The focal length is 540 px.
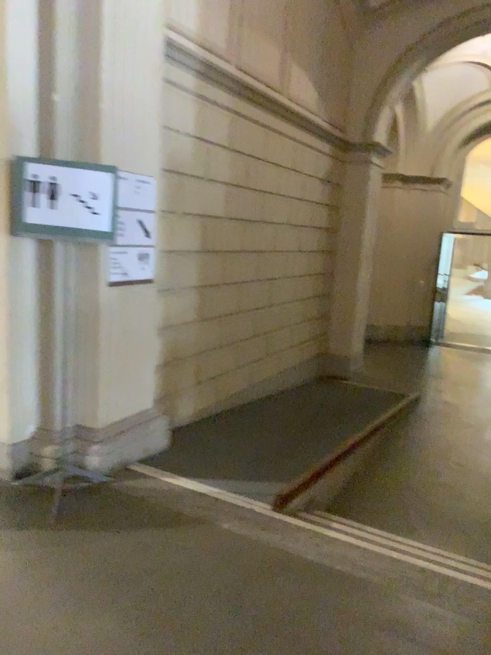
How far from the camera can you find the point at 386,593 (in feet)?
7.74

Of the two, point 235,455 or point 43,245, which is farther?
point 235,455

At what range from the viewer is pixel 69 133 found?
298 centimetres

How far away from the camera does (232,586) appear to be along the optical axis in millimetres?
2354

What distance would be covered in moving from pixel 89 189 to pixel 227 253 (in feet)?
6.79

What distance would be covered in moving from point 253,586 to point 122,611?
56 cm

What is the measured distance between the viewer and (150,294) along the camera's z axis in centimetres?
366

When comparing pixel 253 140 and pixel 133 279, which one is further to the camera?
pixel 253 140

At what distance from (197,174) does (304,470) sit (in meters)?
2.35

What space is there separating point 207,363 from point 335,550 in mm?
2303

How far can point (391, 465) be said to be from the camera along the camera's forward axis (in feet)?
15.2

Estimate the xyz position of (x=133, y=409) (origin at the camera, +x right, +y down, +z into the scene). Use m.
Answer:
(-0.76, 0.56, 3.62)

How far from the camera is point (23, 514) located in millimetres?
2807

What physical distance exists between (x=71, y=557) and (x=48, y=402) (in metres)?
1.05

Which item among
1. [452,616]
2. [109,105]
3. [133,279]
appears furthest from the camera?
[133,279]

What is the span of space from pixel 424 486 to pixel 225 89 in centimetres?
358

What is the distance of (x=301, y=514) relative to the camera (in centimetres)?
306

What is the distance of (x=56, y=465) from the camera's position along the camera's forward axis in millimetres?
3158

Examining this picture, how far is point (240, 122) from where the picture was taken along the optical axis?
468 centimetres

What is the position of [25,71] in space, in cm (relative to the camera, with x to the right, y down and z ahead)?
(-117, -135, 288)

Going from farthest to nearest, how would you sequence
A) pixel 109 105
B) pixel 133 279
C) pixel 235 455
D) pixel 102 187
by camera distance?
1. pixel 235 455
2. pixel 133 279
3. pixel 109 105
4. pixel 102 187

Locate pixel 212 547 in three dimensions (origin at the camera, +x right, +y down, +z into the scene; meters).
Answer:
(-0.17, 1.07, 2.62)

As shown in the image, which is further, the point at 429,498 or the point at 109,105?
the point at 429,498
